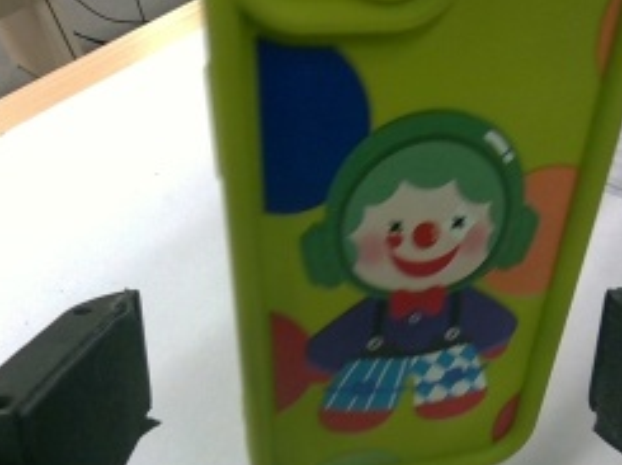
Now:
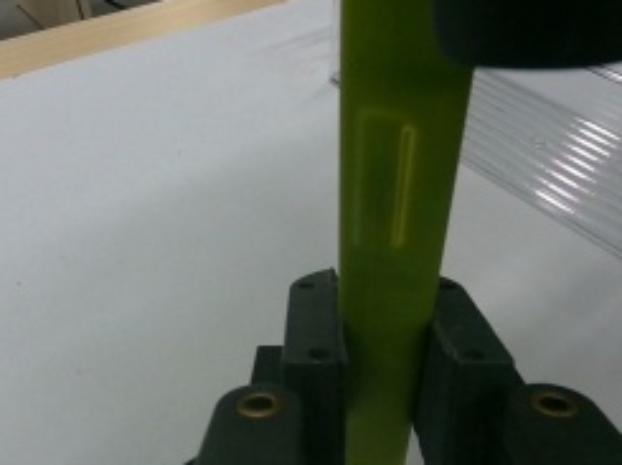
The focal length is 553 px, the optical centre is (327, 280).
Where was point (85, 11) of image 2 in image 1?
[78, 56]
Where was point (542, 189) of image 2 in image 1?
hidden
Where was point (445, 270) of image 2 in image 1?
hidden
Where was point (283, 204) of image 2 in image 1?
hidden
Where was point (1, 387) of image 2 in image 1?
hidden
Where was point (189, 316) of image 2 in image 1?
[181, 323]
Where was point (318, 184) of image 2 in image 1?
hidden
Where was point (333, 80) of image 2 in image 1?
hidden
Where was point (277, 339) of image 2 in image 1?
hidden
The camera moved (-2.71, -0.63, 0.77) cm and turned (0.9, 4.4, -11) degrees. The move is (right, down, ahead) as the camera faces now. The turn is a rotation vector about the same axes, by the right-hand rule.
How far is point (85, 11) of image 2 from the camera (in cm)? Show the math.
Match in image 1: (78, 56)
Lens distortion: small
With the camera's turn undone = (78, 56) rotated by (-0.9, -4.4, 11) degrees = (76, 10)
Parallax in x = 76 - 85 = -9 px, too small to triangulate
Estimated depth: about 162.6 cm
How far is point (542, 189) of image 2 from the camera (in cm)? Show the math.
Match in image 1: hidden, so can't triangulate
Estimated depth: about 28.6 cm
